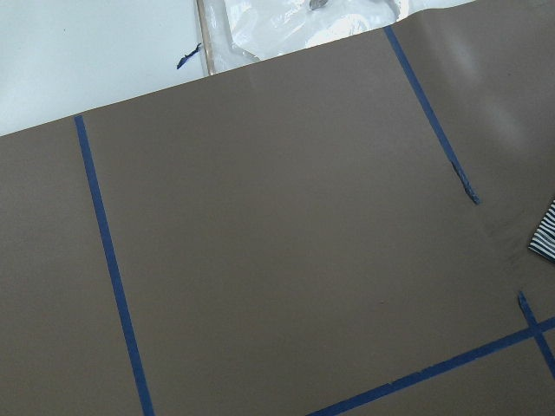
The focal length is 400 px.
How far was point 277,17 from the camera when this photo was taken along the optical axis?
63.3 centimetres

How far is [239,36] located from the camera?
62.1 cm

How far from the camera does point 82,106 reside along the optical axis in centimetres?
58.5

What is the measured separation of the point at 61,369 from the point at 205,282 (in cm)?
16.5

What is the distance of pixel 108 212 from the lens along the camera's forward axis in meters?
0.45

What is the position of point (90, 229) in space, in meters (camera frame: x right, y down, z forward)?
(-0.205, 0.021, 0.442)

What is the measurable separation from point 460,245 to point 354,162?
14.9 centimetres

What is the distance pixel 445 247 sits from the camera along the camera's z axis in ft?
1.46

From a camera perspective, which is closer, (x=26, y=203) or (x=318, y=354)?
(x=318, y=354)

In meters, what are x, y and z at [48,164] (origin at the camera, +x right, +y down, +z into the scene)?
(-0.263, -0.053, 0.463)

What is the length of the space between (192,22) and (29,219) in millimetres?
381

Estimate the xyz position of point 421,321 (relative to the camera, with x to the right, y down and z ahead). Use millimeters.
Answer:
(150, 117, 422)

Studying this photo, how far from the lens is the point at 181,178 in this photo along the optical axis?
461 millimetres

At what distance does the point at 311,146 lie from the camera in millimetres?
474

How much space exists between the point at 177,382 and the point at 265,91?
1.119 ft

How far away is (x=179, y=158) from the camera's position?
0.47 meters

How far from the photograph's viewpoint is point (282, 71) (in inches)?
19.71

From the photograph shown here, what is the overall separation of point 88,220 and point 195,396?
0.22 meters

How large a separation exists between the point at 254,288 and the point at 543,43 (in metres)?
0.48

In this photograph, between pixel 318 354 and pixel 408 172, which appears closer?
pixel 318 354

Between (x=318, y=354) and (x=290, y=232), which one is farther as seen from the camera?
(x=290, y=232)
